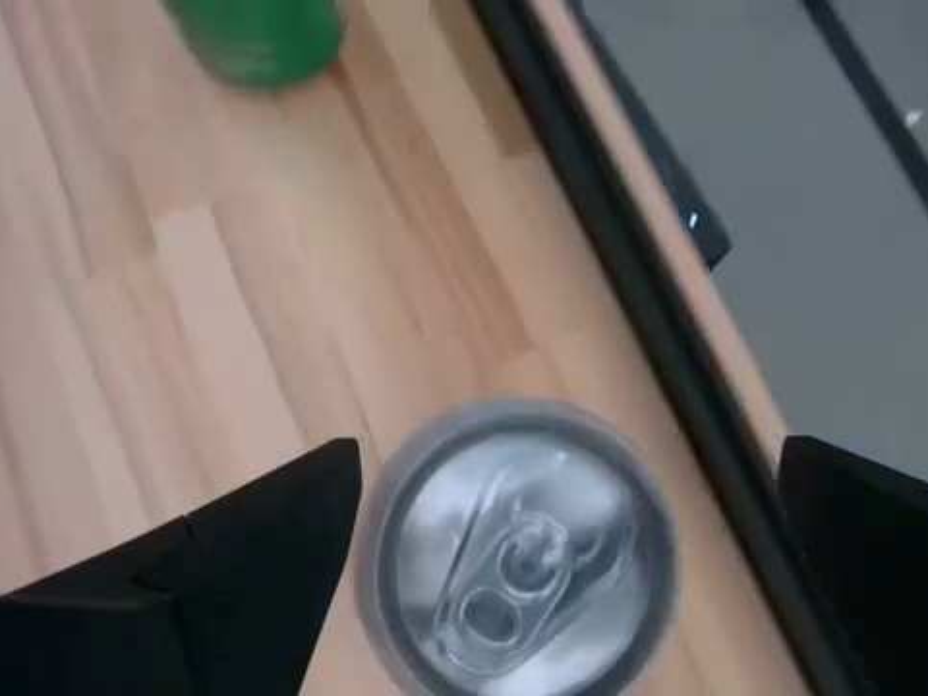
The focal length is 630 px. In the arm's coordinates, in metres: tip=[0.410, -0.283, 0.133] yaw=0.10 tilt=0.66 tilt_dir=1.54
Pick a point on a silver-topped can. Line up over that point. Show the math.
Silver-topped can: at (517, 580)
Where the gripper would land: (571, 463)
Error right in the picture: about -0.010 m
Error up in the picture: about -0.021 m
Picture right, in the arm's axes = (cos(yaw), sin(yaw)) = (cos(0.10), sin(0.10)) = (0.995, 0.100)
Picture up, in the arm's axes = (-sin(yaw), cos(yaw)) = (-0.100, 0.995)
Move = error right * picture right + error up * picture up = -0.010 * (0.995, 0.100) + (-0.021) * (-0.100, 0.995) = (-0.008, -0.022) m
New position = tip + move = (0.410, -0.283) + (-0.008, -0.022) = (0.402, -0.305) m
Distance to move = sqrt((-0.008)^2 + (-0.022)^2) = 0.023 m
Lined up to begin with (within 0.02 m)? 0.023 >= 0.02, so no
